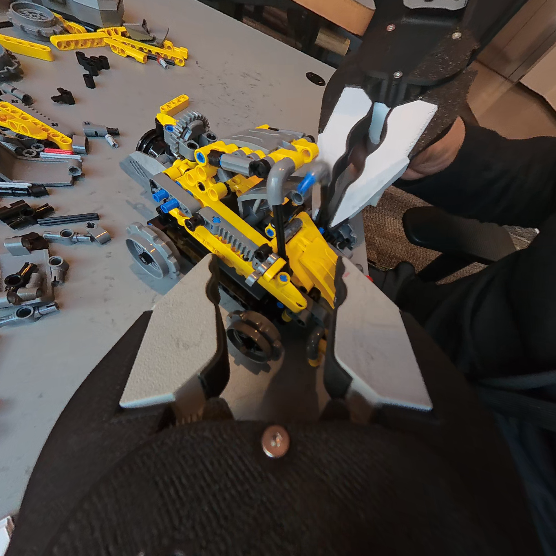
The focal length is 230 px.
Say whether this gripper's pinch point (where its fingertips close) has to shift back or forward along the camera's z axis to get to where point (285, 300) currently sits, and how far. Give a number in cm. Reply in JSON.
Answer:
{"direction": "back", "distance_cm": 2.7}

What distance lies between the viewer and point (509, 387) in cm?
19.4

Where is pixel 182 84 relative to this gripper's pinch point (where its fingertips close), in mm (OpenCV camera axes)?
(-107, -202, 108)

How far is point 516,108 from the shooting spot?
3361 millimetres

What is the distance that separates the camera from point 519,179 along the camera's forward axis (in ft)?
0.845

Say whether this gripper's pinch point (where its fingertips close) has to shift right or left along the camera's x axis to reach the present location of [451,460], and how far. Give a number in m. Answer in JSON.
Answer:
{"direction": "right", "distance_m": 0.038}

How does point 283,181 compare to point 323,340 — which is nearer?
point 283,181

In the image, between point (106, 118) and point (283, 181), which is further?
point (106, 118)

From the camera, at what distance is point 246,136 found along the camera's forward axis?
0.139m

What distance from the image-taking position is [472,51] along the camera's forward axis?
5.97 inches

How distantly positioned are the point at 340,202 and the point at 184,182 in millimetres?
97

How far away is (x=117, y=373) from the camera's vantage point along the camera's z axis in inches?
2.65

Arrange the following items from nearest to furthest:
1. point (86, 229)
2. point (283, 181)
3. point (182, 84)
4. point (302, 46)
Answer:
point (283, 181), point (86, 229), point (182, 84), point (302, 46)

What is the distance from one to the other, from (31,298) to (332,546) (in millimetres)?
169

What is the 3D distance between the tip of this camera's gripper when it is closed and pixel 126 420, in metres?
0.114

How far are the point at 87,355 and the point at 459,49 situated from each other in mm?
292

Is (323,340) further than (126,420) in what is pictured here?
Yes

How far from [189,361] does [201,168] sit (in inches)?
3.88

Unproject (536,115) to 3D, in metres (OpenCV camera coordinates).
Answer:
(3.740, -2.351, 3.379)

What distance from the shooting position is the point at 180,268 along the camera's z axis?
160 mm

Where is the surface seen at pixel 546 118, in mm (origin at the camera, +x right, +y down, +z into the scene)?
(3856, -2289, 3356)

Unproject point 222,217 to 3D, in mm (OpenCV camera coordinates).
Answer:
(-30, -33, 126)

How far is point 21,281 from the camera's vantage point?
0.126m

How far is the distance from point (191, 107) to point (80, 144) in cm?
12.2

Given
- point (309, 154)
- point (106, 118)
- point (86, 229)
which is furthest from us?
point (106, 118)

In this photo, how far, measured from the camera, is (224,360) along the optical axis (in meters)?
0.074

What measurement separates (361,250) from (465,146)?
153 millimetres
